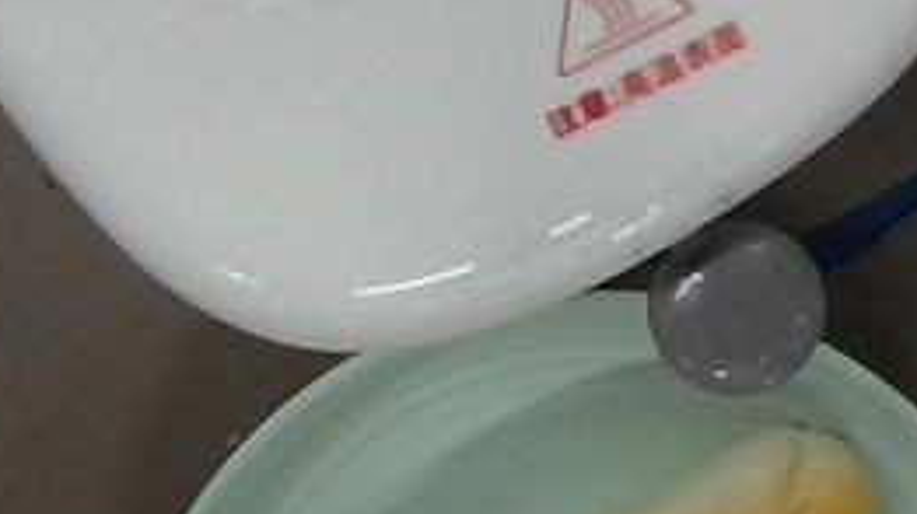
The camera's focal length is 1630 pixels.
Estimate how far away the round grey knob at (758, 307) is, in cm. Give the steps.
Physical size: about 2.4 cm
Opposite edges: (649, 307), (824, 307)
Apparent size = 824 - 649 = 175 px
Distance from the camera = focal length * physical size / apparent size = 1630 * 2.4 / 175 = 22.4 cm
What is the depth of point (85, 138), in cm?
18.9
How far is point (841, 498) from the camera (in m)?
0.335
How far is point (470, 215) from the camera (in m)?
0.192
